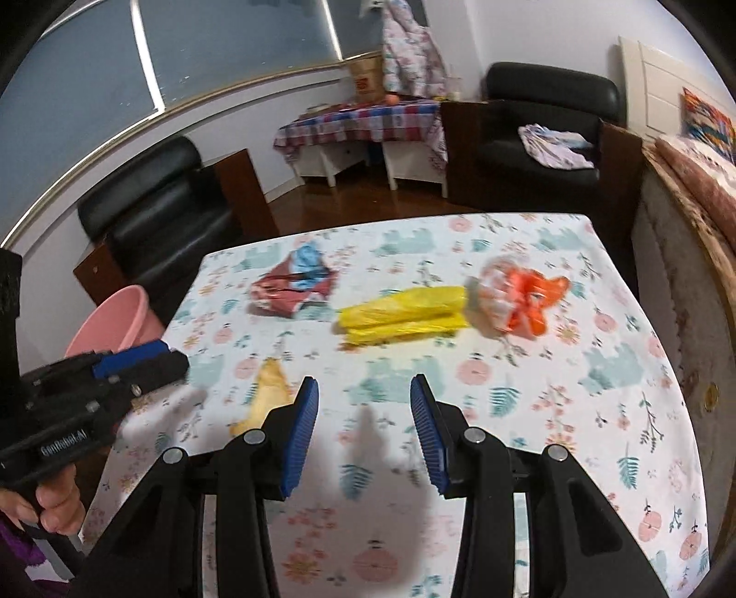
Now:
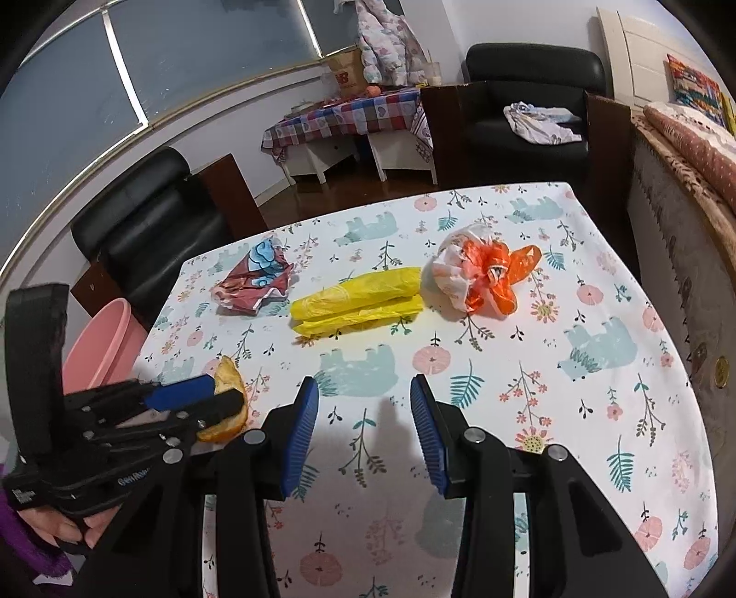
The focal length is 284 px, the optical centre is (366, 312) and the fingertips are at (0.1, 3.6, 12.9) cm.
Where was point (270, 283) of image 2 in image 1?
[312, 287]
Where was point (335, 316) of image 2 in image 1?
[383, 326]
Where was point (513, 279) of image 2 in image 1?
[544, 305]
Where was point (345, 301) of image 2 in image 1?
[396, 313]
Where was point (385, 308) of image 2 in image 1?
[431, 323]
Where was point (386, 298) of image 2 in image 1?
[431, 313]
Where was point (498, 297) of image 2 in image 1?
[534, 320]
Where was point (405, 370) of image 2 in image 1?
[450, 381]
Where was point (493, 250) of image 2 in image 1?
[532, 278]
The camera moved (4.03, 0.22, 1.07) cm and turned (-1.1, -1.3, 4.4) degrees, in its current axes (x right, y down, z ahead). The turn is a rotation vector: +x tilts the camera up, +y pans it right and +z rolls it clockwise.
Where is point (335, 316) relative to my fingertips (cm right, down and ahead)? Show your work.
Match in image 1: (383, 326)
Lens distortion: small
Corrected for the turn = (383, 326) rotated by (1.1, 1.3, -4.4) degrees = (390, 319)
Disparity in x = 390 − 335 = 55 px
Pixels from centre = 390 − 366 = 24 px
Depth = (focal length × move right − pixels from centre × move ahead) / disparity = (284 × 4.03 − 24 × 1.07) / 55 = (1144.52 − 25.68) / 55 = 1118.84 / 55 = 20.3 cm
Right of the camera = (x − centre x) × depth / focal length = (335 − 366) × 20.3 / 284 = -2.2 cm
Down from the camera = (y − centre y) × depth / focal length = (316 − 312) × 20.3 / 284 = 0.3 cm
From the fingertips = (right, down, depth) − fingertips = (-2.2, 0.3, 20.3) − (0.1, 3.6, 12.9) = (-2.3, -3.3, 7.4) cm
Between the fingers? no
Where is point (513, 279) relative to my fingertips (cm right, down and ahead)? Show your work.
Match in image 1: (544, 305)
Lens distortion: too large to triangulate
Depth ≈ 16.3 cm
Right of the camera ≈ 9.4 cm
Down from the camera ≈ -2.1 cm
From the fingertips = (right, down, depth) − fingertips = (9.4, -2.1, 16.3) − (0.1, 3.6, 12.9) = (9.3, -5.7, 3.4) cm
Between the fingers? no
